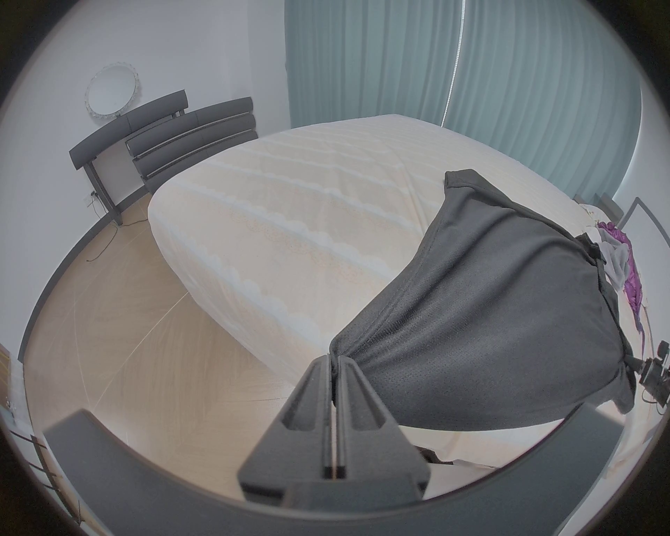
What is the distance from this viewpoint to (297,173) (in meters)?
0.254

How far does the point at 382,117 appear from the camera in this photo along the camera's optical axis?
834 mm

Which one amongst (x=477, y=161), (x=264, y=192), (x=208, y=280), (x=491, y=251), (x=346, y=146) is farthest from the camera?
(x=477, y=161)

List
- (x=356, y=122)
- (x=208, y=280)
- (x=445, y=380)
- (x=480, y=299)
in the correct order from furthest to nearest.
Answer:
(x=356, y=122), (x=208, y=280), (x=480, y=299), (x=445, y=380)

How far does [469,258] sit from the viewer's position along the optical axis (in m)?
0.147

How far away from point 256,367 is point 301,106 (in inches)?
91.75

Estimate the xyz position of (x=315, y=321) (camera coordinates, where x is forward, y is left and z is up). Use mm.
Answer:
(129, 14, -39)

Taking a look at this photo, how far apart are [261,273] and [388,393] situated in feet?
0.437

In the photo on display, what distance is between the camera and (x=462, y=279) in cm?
13.3

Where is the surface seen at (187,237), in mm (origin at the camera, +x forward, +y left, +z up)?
(185, 183, 39)

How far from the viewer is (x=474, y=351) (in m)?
0.101

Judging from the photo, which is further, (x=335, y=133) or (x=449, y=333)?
(x=335, y=133)

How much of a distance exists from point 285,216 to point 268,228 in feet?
0.079

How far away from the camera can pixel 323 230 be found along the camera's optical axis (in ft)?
0.584

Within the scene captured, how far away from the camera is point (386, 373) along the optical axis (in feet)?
0.329

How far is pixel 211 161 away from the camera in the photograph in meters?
0.298

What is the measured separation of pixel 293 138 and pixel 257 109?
1767 mm

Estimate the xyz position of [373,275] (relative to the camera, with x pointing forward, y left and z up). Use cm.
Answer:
(14.9, -3.3, -0.6)

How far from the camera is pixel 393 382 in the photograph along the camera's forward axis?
0.321 feet

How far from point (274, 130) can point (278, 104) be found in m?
0.300

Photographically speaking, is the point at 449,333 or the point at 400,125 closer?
the point at 449,333

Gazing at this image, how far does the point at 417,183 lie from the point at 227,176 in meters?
0.307
